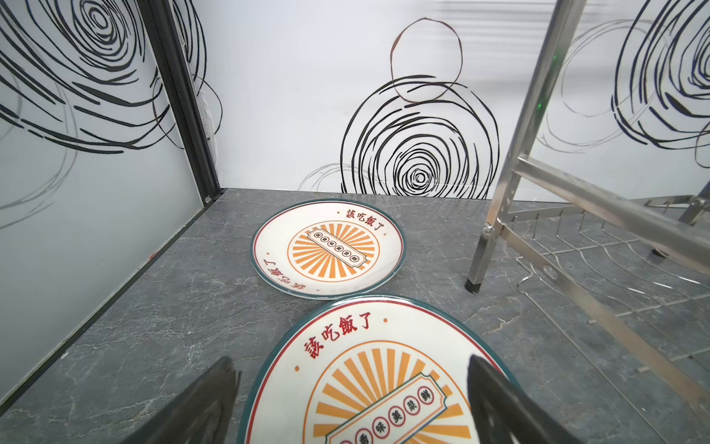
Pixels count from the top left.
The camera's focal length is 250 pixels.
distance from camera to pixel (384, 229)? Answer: 36.2cm
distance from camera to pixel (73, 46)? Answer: 28.4cm
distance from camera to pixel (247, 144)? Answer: 50.0cm
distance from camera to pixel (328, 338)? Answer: 22.5cm
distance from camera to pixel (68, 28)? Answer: 27.9cm
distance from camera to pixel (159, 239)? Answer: 39.4cm
